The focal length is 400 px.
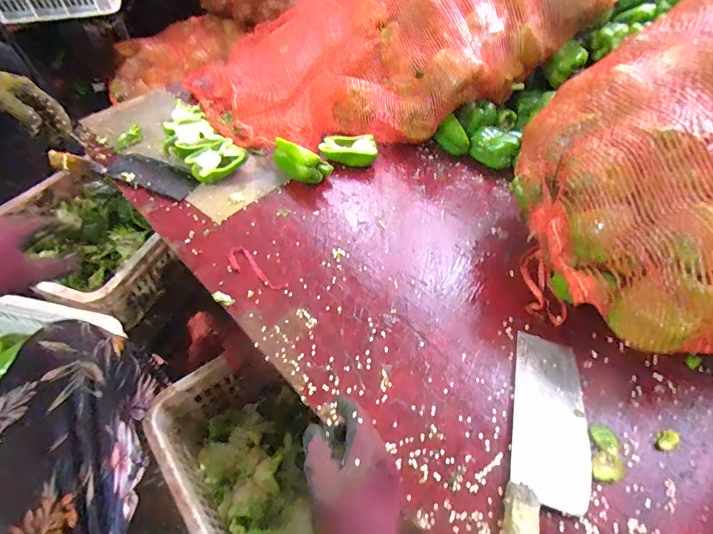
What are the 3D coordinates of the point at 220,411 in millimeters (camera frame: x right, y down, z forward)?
(-223, 238, 659)

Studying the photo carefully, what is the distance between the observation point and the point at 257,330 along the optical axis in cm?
53.3

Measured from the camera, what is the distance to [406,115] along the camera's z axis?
2.551 feet

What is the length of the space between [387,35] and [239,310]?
718mm

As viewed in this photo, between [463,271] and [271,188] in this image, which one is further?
[271,188]

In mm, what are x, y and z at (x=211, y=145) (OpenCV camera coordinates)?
(-270, -227, 747)

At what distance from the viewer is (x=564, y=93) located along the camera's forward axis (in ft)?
1.920

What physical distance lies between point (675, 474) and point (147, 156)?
3.150 ft

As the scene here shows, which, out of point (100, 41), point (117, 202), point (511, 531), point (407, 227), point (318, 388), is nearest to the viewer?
point (511, 531)

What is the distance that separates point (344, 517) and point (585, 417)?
0.337m

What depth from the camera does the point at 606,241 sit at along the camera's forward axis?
46.5 cm

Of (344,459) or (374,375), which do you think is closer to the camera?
(344,459)

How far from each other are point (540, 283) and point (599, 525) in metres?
0.310

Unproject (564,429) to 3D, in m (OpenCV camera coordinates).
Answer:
(0.249, 0.194, 0.477)

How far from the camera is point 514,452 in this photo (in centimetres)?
45.6

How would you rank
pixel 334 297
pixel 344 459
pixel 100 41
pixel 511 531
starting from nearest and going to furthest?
1. pixel 344 459
2. pixel 511 531
3. pixel 334 297
4. pixel 100 41

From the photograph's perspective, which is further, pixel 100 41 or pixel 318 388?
pixel 100 41

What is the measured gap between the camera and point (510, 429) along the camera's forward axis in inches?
18.62

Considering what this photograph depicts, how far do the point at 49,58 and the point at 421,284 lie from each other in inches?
77.75

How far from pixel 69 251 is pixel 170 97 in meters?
0.448

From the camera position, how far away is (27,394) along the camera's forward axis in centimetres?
37.9

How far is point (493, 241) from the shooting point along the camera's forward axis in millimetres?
666

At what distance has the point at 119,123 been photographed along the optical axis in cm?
96.7
